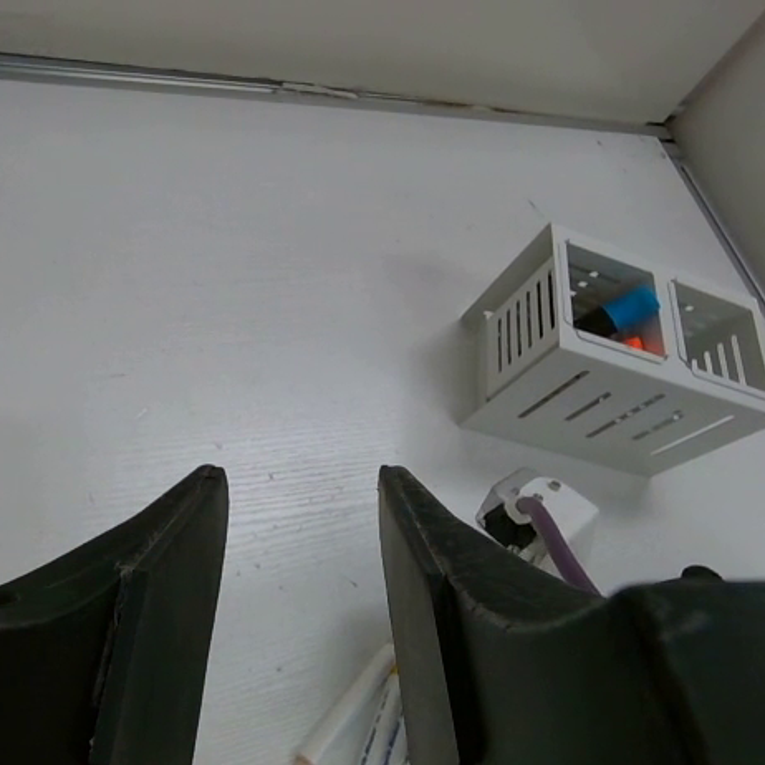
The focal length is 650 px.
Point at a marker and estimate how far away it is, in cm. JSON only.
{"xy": [360, 694], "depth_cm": 39.8}
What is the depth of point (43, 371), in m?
0.42
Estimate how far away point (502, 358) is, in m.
0.48
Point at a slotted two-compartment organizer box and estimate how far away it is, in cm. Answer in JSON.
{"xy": [639, 398], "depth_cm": 44.4}
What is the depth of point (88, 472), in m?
0.40
